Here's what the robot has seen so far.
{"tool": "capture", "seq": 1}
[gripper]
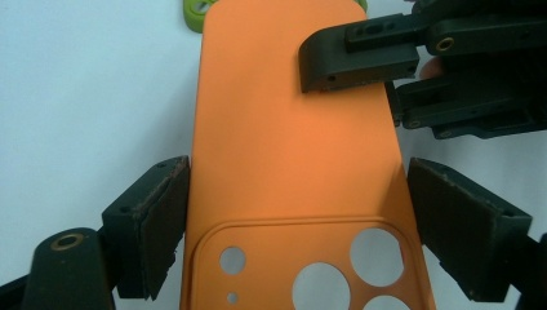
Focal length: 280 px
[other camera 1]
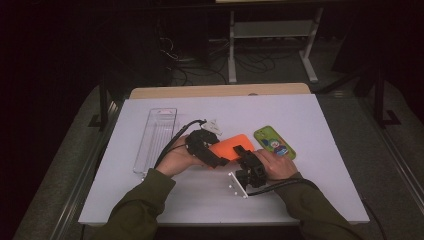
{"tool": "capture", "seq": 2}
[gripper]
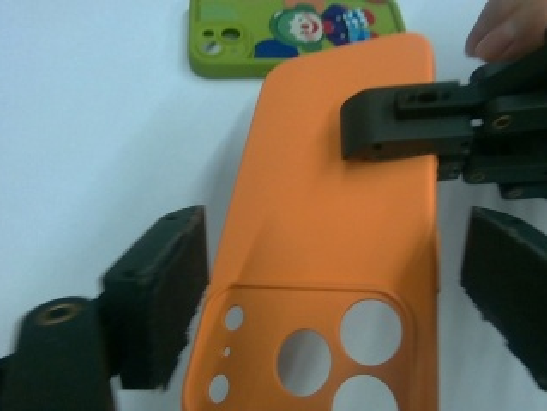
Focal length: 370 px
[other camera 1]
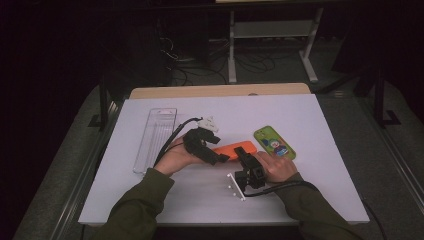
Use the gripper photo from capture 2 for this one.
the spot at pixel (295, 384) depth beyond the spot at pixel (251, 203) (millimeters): 47
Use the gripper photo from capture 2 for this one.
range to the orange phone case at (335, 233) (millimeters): 97
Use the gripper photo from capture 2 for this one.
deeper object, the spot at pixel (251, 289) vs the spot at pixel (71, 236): spot at pixel (71, 236)
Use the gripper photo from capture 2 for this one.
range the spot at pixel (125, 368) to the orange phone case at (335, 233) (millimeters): 57
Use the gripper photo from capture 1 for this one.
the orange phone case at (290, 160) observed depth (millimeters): 83
